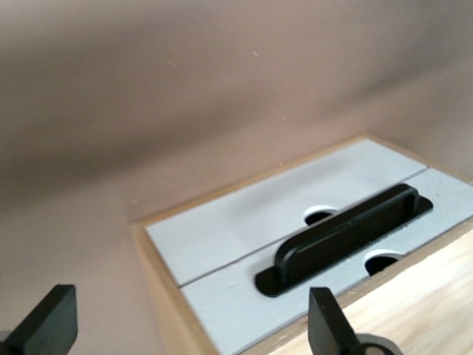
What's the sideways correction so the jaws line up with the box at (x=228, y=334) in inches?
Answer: 0.7 right
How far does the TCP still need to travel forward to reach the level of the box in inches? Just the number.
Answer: 4.7
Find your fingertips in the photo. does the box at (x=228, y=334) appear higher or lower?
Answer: lower
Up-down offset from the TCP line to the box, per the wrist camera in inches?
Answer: 3.5 down
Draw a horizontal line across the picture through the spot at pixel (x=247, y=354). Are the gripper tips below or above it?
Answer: above
